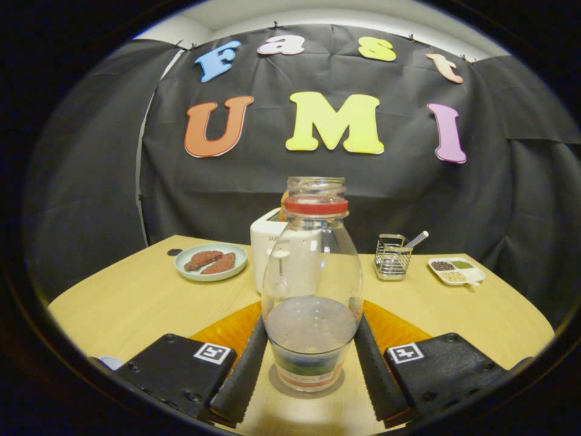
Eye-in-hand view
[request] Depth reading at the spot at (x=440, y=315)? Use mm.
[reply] As far as I can tell, the spot at (x=440, y=315) is 243mm from the camera.
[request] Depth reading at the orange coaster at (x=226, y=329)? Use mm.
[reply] As far as I can tell, the orange coaster at (x=226, y=329) is 93mm from the camera.
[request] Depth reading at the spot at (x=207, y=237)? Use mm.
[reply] As far as I can tell, the spot at (x=207, y=237) is 761mm from the camera.
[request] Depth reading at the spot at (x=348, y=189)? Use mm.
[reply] As far as I can tell, the spot at (x=348, y=189) is 620mm from the camera.
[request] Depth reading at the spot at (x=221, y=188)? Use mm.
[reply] As far as I can tell, the spot at (x=221, y=188) is 715mm from the camera.
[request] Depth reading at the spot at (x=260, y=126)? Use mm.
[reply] As far as I can tell, the spot at (x=260, y=126) is 658mm from the camera.
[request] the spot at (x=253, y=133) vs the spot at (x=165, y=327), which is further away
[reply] Ranking the spot at (x=253, y=133) and the spot at (x=165, y=327) by depth, the farther comes out as the spot at (x=253, y=133).
